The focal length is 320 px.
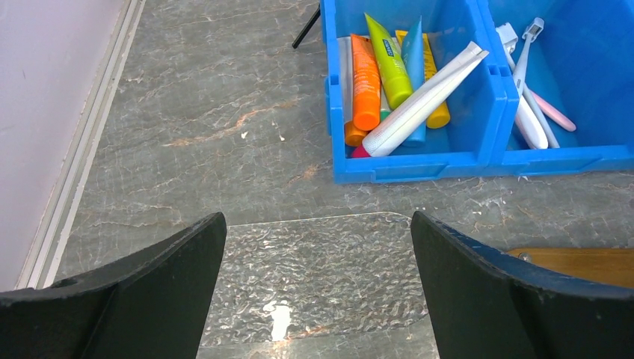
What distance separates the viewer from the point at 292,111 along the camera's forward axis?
0.41m

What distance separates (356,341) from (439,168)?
186 mm

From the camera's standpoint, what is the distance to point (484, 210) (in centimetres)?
35.3

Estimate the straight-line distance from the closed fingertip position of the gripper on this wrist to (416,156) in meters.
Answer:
0.20

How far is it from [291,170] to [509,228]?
24.8 cm

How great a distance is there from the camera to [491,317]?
8.0 centimetres

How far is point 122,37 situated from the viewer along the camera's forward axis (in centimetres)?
48.0

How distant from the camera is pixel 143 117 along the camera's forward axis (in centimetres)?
41.3

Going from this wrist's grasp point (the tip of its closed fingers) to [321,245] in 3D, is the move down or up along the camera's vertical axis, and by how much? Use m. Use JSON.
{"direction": "down", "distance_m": 0.050}

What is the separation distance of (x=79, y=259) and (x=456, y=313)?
1.289 ft

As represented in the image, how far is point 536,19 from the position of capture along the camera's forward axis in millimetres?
417

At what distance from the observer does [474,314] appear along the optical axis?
3.49 inches

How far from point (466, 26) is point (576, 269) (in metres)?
0.26

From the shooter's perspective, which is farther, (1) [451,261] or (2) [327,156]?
(2) [327,156]

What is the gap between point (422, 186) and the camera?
365mm

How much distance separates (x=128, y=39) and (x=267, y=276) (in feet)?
1.33

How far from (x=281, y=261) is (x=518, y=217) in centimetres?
26.0

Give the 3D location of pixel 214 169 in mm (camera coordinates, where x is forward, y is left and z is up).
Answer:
(382, 127, 13)

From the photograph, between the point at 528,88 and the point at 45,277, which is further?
the point at 528,88

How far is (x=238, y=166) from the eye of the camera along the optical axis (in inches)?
15.05

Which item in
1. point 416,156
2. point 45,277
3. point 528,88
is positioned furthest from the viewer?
point 528,88

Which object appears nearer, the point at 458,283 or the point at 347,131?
the point at 458,283

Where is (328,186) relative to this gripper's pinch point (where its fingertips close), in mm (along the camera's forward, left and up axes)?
(220, -9, 12)

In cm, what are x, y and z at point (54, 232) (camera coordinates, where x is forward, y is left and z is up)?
(36.4, 30.5, -5.9)

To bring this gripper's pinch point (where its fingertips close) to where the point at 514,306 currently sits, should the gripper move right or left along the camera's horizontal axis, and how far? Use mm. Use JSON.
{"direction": "right", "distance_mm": 44}

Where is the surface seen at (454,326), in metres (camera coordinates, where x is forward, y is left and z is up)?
(0.102, -0.042, -0.047)

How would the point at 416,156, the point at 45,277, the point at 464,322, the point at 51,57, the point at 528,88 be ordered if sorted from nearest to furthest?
the point at 464,322
the point at 416,156
the point at 45,277
the point at 528,88
the point at 51,57
